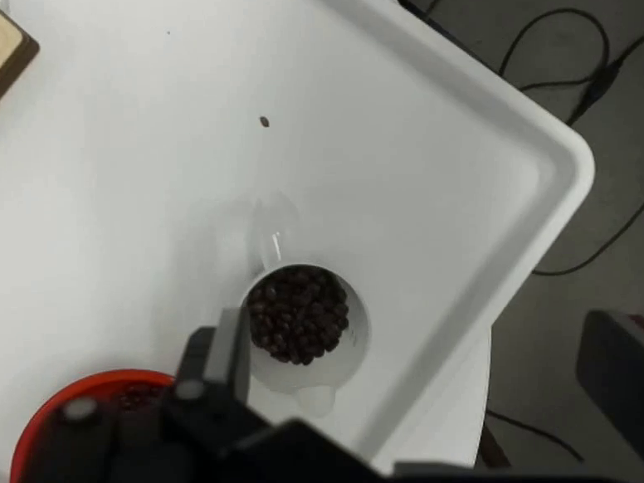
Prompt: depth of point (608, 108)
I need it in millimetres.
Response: 1279mm

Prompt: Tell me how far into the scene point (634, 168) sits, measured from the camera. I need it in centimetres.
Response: 129.8cm

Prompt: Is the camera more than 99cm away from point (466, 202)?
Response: no

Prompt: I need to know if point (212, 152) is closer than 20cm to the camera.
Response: no

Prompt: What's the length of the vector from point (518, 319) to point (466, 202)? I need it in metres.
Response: 0.962m

